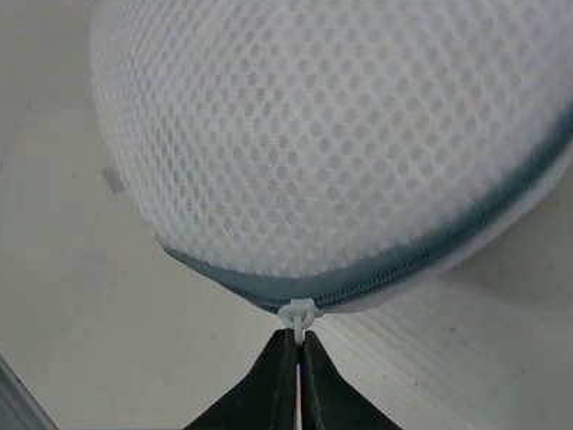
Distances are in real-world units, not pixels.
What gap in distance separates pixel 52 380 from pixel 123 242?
0.111 metres

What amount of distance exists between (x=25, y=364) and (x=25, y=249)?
0.085m

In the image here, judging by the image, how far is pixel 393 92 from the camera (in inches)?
5.20

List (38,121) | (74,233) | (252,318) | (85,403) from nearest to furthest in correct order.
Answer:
(252,318) → (85,403) → (74,233) → (38,121)

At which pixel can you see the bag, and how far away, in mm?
[363,91], 134 mm

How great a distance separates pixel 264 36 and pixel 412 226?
6.0 centimetres

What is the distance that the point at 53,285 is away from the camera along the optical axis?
404 mm

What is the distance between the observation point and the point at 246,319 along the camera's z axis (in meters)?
0.308

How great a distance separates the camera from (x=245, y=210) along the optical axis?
0.144m

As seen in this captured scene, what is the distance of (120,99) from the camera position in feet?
0.553

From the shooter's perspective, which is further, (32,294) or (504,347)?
(32,294)

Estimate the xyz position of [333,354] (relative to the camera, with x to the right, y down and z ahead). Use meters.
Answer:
(0.022, 0.069, 0.276)

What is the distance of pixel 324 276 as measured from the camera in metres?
0.139

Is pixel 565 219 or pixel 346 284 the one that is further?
pixel 565 219

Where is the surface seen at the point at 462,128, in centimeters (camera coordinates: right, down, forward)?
(3.9, -1.9, 12.9)

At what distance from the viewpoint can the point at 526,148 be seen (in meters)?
0.127

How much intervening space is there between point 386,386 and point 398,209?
150mm

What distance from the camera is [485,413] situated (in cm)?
23.3
